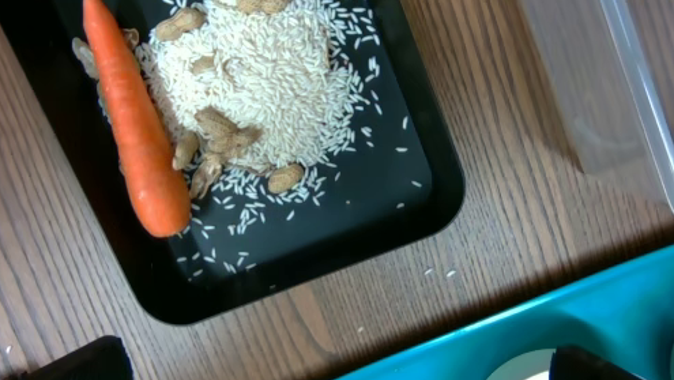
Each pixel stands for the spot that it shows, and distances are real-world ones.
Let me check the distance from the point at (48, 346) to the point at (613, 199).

37.0 centimetres

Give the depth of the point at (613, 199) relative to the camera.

25.8 centimetres

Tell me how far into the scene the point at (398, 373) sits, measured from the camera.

27.6 centimetres

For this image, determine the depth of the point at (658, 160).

16.0 centimetres

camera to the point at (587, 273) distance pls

26.5 centimetres

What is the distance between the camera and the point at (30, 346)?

29.1 centimetres

